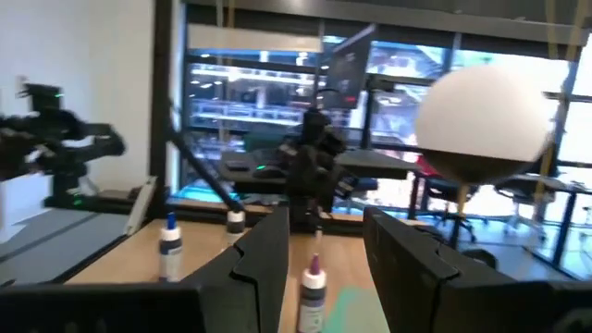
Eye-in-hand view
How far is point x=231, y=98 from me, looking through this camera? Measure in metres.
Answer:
3.533m
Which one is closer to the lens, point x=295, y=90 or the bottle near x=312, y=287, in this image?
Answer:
the bottle near x=312, y=287
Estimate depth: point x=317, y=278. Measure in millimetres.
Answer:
368mm
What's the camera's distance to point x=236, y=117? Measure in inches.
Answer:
140.7in
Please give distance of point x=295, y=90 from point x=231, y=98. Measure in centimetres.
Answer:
75.6cm
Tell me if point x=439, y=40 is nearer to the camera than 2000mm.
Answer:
no
